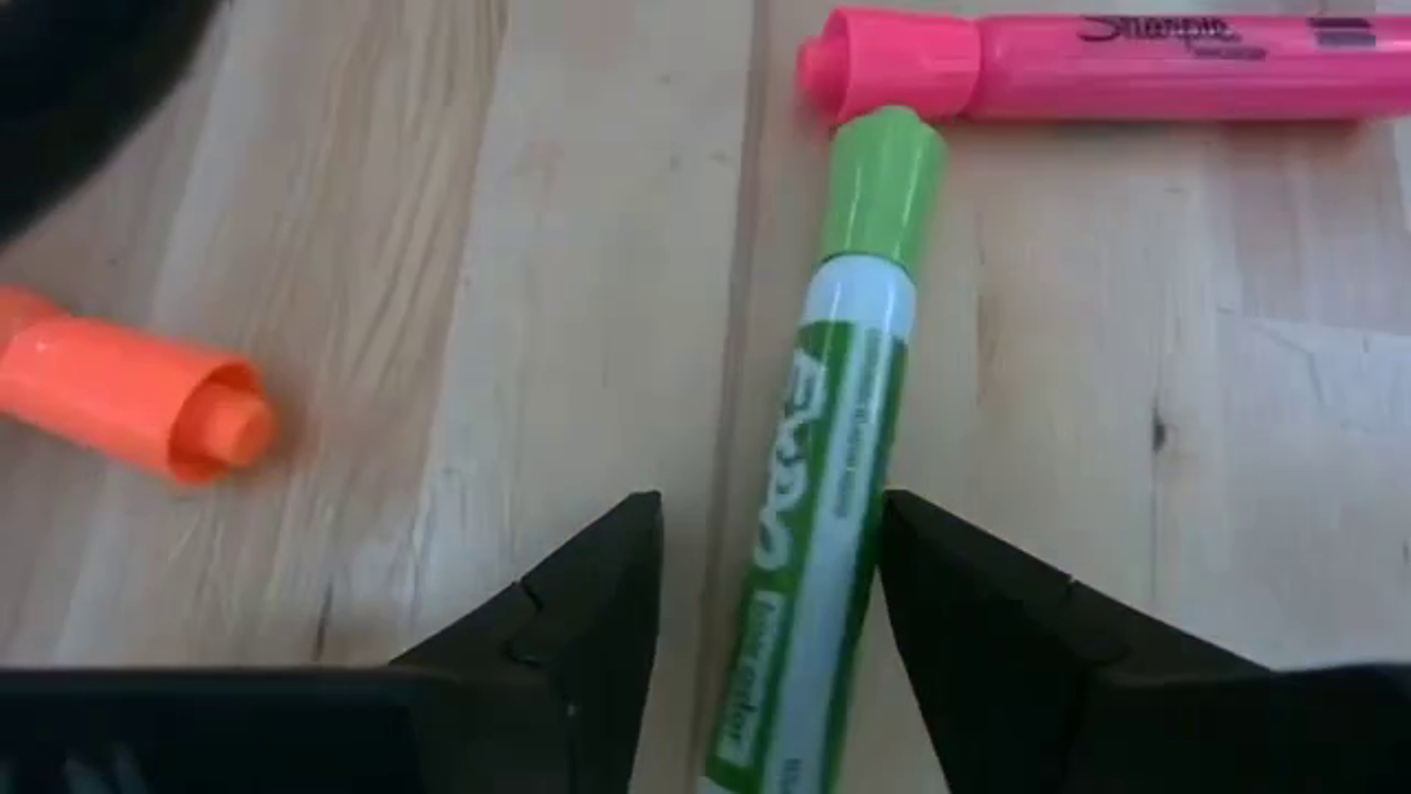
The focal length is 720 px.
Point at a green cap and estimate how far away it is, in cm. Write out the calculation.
Pixel: (889, 146)
Edges: (833, 176), (934, 199)
Size in the image = sqrt((934 - 833)^2 + (199 - 176)^2) = 104 px
Actual size: about 1.4 cm
Depth = focal length * actual size / size in the image = 720 * 1.4 / 104 = 9.7 cm
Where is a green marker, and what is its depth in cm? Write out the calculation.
Pixel: (777, 746)
Edges: (773, 445), (886, 468)
Size in the image = sqrt((886 - 773)^2 + (468 - 445)^2) = 115 px
Actual size: about 1.4 cm
Depth = focal length * actual size / size in the image = 720 * 1.4 / 115 = 8.8 cm
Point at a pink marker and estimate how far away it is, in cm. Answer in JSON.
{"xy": [997, 67], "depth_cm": 10.0}
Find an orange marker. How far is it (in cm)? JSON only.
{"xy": [148, 398], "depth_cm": 8.1}
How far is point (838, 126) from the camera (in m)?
0.105
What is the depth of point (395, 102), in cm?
10.3
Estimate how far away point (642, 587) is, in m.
0.086
